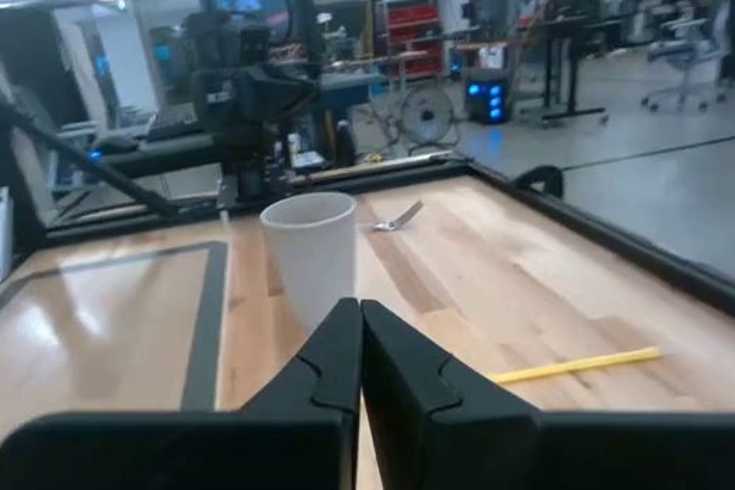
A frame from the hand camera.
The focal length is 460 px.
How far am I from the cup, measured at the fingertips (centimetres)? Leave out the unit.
26.5

